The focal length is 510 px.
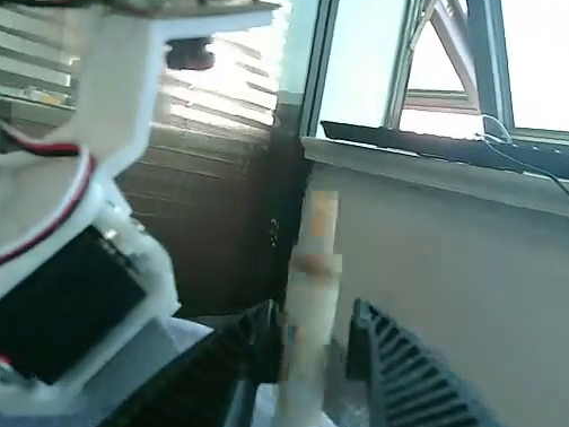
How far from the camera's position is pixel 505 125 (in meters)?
0.94

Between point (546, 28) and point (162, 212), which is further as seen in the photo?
point (546, 28)

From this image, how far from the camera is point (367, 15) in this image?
797 millimetres

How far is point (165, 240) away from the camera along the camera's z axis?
2.218 ft

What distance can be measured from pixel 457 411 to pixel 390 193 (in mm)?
533

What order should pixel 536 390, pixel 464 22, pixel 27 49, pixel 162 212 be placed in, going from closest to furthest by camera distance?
pixel 536 390 < pixel 27 49 < pixel 162 212 < pixel 464 22

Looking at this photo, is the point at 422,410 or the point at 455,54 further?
the point at 455,54

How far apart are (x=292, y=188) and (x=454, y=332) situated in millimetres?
327

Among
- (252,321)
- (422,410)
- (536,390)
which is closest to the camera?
(422,410)

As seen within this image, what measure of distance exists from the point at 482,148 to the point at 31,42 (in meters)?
0.50

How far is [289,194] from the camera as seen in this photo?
0.76 m

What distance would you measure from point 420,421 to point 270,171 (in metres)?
0.66

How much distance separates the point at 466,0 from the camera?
0.90 meters

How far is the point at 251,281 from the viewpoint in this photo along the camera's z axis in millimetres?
757

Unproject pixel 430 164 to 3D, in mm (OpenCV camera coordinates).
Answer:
(154, -52, 529)

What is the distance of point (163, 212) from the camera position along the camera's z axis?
2.193 feet

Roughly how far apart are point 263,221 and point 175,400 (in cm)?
65.4

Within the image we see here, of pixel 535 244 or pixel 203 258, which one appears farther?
pixel 203 258

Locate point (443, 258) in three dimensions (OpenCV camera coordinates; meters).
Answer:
(0.173, 0.049, 0.545)

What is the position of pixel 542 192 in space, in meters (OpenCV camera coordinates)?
(0.223, -0.018, 0.428)

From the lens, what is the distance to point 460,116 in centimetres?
112.6

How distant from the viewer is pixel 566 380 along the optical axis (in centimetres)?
43.6

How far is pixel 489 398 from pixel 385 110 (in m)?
0.51
